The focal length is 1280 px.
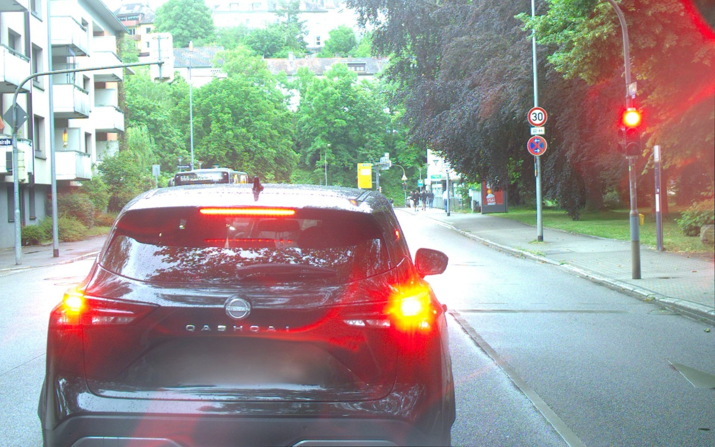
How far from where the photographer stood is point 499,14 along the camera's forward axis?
182ft

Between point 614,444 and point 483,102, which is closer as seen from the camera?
point 614,444

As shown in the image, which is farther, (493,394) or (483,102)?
(483,102)

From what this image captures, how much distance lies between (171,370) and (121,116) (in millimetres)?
61753

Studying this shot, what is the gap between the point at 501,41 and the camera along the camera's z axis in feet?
160

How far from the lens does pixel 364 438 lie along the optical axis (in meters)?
5.03

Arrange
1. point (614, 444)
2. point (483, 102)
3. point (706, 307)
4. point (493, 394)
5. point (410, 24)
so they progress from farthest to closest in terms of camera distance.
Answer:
point (410, 24), point (483, 102), point (706, 307), point (493, 394), point (614, 444)

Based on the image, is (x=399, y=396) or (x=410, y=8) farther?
(x=410, y=8)

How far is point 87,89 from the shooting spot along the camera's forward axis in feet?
175

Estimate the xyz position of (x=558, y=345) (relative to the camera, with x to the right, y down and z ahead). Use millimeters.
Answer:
(2232, 1375, 13975)

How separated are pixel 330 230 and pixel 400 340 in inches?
21.3

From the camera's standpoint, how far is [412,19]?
206ft

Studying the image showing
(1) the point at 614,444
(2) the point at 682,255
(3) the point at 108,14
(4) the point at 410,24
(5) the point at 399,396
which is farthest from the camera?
(3) the point at 108,14

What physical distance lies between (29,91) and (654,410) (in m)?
36.9

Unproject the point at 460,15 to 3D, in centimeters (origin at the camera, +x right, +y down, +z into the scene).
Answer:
(525, -1006, 6362)

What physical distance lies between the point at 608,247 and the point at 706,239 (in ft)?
9.04

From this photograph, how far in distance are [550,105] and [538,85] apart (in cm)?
179

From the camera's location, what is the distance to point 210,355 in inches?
202

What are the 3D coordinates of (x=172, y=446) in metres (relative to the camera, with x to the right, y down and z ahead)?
(-0.73, 0.91, 5.12)

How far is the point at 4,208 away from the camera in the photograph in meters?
43.2

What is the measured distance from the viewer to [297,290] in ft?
16.8

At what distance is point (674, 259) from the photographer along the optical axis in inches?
1123

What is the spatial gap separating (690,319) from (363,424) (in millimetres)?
12648
